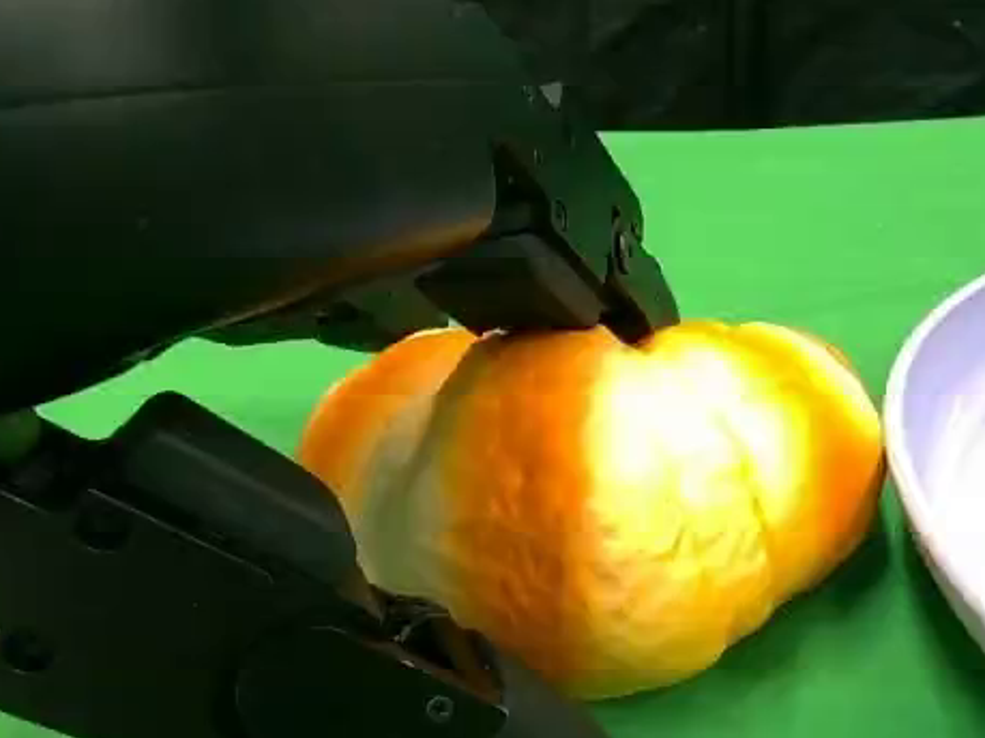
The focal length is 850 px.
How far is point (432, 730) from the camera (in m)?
0.088
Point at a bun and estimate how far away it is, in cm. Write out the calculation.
Pixel: (608, 496)
Opposite edges: (587, 332), (596, 698)
Size in the image = sqrt((596 - 587)**2 + (698 - 332)**2) = 366 px
Actual size ~ 5.2 cm
Distance = focal length * actual size / size in the image = 850 * 5.2 / 366 = 12.1 cm
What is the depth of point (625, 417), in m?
0.115
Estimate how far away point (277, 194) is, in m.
0.069
